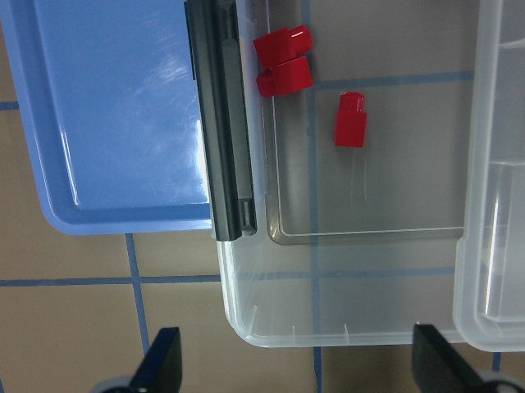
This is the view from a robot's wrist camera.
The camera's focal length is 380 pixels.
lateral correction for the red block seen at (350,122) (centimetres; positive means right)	7.6
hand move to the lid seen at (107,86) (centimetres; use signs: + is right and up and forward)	[-19.9, 15.5, 30.2]
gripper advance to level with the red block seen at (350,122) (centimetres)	25.5
